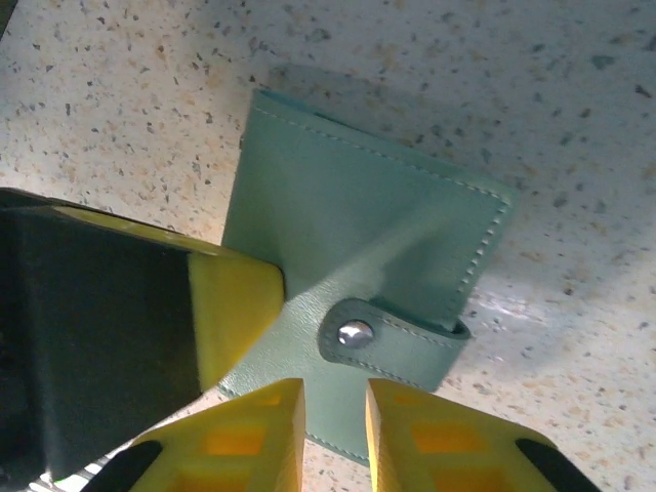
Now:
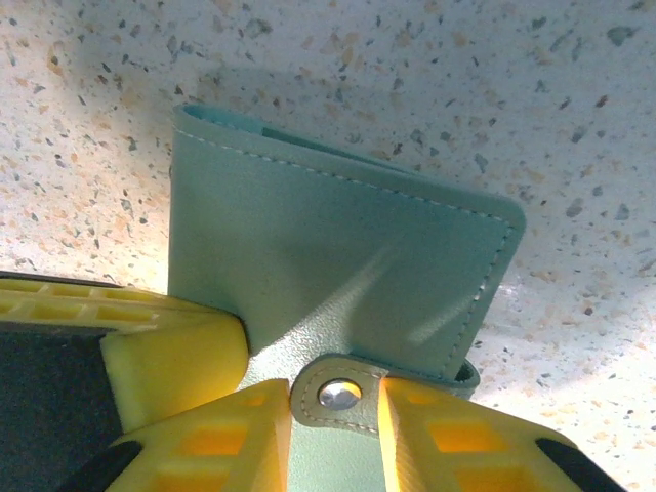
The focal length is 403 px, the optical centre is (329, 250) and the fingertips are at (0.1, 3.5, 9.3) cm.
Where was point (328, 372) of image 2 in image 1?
[349, 313]
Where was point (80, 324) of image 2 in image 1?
[171, 243]
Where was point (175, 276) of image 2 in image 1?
[231, 228]
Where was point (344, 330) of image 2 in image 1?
[365, 280]
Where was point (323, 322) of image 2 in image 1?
[348, 272]
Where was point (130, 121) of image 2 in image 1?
[211, 100]
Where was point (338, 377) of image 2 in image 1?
[356, 319]
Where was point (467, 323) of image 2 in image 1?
[464, 282]
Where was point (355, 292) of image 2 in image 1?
[376, 249]
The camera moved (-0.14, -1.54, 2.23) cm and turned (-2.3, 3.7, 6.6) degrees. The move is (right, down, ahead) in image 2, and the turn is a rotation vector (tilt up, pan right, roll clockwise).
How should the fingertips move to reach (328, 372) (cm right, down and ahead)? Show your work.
Same point in image 1: (349, 313)
Lens distortion: small
Without the rotation = (349, 313) rotated by (2.3, -3.7, -6.6) degrees = (329, 295)
Parallax in y = 295 - 372 = -77 px
Pixels from centre = 295 - 250 = 45 px
Depth = (focal length * move down - pixels from centre * move ahead) / parallax = (403 * (-1.54) - 45 * 2.23) / (-77) = (-620.62 - 100.35) / (-77) = -720.97 / (-77) = 9.4 cm
Right of the camera = (x - centre x) * depth / focal length = (328 - 329) * 9.4 / 403 = 0.0 cm
Down from the camera = (y - centre y) * depth / focal length = (372 - 250) * 9.4 / 403 = 2.8 cm
From the fingertips = (right, down, depth) - fingertips = (0.0, 2.8, 9.4) - (0.1, 3.5, 9.3) = (-0.1, -0.7, 0.1) cm
Would the fingertips close on that exact spot? yes
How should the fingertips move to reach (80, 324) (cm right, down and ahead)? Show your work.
Same point in image 1: (171, 243)
Lens distortion: small
Without the rotation = (171, 243) rotated by (2.3, -3.7, -6.6) degrees = (139, 247)
Parallax in y = 247 - 324 = -77 px
Pixels from centre = 247 - 250 = -3 px
Depth = (focal length * move down - pixels from centre * move ahead) / parallax = (403 * (-1.54) - (-3) * 2.23) / (-77) = (-620.62 - (-6.69)) / (-77) = -613.93 / (-77) = 8.0 cm
Right of the camera = (x - centre x) * depth / focal length = (80 - 329) * 8.0 / 403 = -4.9 cm
Down from the camera = (y - centre y) * depth / focal length = (324 - 250) * 8.0 / 403 = 1.5 cm
From the fingertips = (right, down, depth) - fingertips = (-4.9, 1.5, 8.0) - (0.1, 3.5, 9.3) = (-5.0, -2.0, -1.3) cm
Would the fingertips close on that exact spot? no
